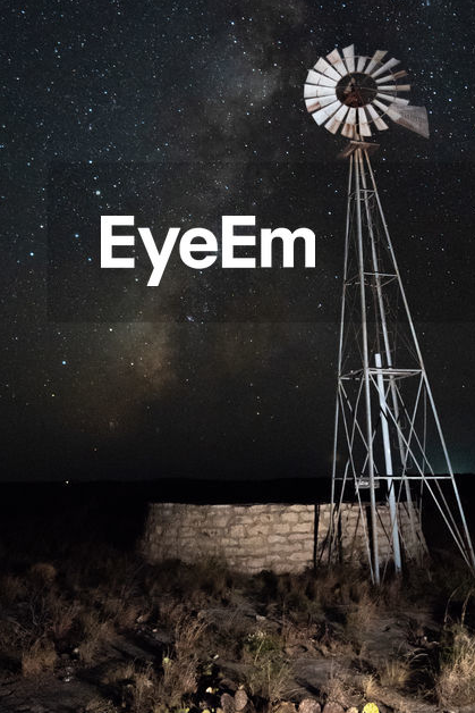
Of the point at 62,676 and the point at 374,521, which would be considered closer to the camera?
the point at 62,676

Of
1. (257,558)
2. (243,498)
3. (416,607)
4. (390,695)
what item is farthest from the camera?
(243,498)

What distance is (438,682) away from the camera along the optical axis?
10.6 m

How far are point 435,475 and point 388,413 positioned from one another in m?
1.53

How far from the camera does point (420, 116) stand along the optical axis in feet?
56.4

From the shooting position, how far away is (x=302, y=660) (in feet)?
40.2

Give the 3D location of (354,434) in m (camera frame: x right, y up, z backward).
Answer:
(2.62, -1.69, -18.55)

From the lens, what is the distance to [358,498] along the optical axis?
1816cm

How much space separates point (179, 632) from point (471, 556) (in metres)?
6.96

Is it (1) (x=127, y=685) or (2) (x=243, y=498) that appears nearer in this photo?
(1) (x=127, y=685)

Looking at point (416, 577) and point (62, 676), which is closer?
point (62, 676)

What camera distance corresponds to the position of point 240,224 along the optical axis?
19.1 meters

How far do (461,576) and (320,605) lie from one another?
3495 millimetres

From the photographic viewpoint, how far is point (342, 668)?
11875mm

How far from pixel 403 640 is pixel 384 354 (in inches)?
260

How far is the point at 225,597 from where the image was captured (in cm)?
1595

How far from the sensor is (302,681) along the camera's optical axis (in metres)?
11.3

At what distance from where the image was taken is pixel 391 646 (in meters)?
12.9

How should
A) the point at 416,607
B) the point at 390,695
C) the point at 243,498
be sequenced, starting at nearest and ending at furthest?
the point at 390,695, the point at 416,607, the point at 243,498

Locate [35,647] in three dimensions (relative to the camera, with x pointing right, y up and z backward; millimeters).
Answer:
(-3022, -4253, -12308)

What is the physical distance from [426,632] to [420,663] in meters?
1.68

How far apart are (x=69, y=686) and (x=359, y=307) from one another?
9998 mm

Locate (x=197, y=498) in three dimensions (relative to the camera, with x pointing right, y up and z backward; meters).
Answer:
(-2.31, -7.80, -45.85)
